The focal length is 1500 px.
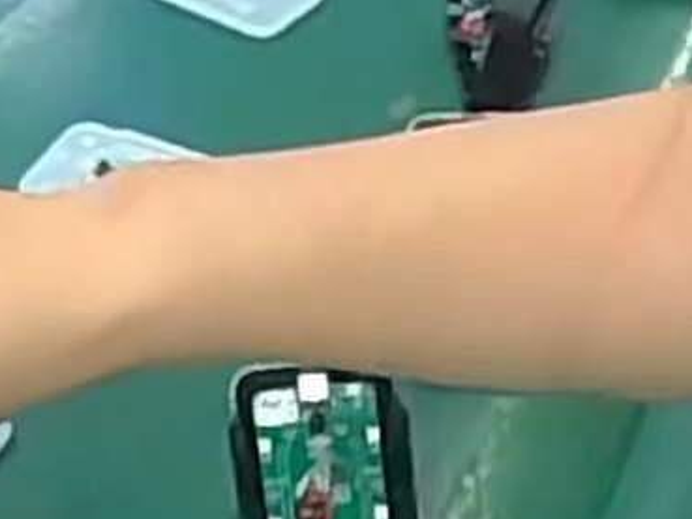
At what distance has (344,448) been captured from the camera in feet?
1.283

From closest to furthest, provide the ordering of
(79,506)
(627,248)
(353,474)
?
(627,248) → (353,474) → (79,506)

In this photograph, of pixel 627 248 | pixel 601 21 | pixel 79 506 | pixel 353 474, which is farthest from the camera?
pixel 601 21

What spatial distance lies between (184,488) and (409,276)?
0.549ft

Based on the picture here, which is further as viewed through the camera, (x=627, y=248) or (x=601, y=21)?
(x=601, y=21)

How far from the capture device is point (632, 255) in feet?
1.002

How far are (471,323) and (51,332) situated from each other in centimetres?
8.6

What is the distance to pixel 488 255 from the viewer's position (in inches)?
12.14

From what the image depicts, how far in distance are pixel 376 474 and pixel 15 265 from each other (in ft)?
0.400

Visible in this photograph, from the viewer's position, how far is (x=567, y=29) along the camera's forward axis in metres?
0.608

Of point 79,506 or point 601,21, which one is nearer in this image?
point 79,506

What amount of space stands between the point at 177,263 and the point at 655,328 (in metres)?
0.100

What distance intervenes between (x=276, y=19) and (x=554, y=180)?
302mm

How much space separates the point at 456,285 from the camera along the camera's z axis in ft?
1.021

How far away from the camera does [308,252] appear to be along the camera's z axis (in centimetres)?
30.9

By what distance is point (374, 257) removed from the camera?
309mm

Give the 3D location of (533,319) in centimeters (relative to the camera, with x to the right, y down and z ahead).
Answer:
(3.9, 1.3, 31.3)

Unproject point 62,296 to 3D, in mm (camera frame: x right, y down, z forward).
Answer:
(-56, 8, 306)

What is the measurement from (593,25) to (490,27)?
0.323 feet

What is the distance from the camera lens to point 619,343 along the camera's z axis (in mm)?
314

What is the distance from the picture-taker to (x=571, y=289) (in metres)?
0.309

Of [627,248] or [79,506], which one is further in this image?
[79,506]

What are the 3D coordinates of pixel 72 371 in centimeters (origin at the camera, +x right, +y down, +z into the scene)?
(-5.6, 2.3, 31.5)
